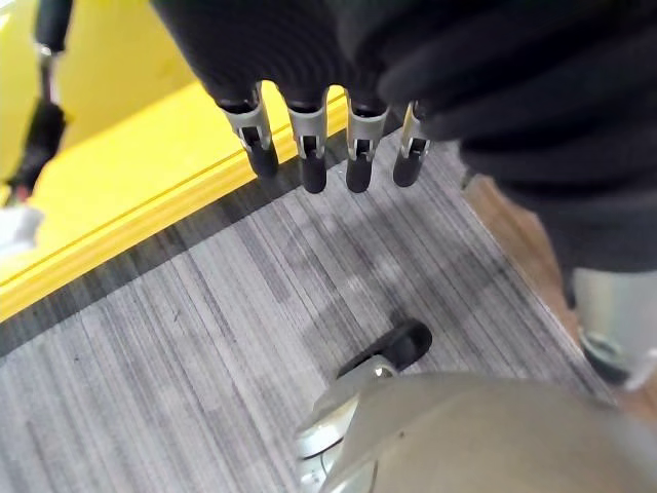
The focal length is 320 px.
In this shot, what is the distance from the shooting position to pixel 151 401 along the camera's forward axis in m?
0.573

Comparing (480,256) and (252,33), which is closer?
(252,33)

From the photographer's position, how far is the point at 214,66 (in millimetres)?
77

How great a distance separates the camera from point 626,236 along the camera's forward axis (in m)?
0.064

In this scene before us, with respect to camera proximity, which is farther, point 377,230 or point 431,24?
point 377,230

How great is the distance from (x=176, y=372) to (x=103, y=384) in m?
0.134

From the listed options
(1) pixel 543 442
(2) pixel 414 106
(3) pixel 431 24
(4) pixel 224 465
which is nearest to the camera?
(3) pixel 431 24

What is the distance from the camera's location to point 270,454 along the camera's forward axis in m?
0.545

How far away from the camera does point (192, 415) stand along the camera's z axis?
56.5 cm

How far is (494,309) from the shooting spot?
0.574 metres

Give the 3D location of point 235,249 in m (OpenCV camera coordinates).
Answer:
(-0.196, -0.033, 0.623)

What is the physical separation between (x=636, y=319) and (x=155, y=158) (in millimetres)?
502

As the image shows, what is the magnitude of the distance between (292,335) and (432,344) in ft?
0.821

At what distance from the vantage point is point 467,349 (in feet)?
1.843

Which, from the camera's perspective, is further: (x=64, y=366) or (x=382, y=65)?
(x=64, y=366)

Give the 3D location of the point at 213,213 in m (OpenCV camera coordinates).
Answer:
(-0.243, -0.104, 0.632)

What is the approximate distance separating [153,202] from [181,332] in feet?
0.906

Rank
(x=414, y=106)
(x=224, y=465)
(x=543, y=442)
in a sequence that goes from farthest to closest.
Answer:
(x=224, y=465)
(x=543, y=442)
(x=414, y=106)

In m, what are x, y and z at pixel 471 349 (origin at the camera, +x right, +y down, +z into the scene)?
(0.233, 0.145, 0.561)

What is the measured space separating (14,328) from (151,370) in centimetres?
28.2

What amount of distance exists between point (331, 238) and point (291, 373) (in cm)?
25.6

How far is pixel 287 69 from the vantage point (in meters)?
0.075

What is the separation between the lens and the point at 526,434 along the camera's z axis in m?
0.145
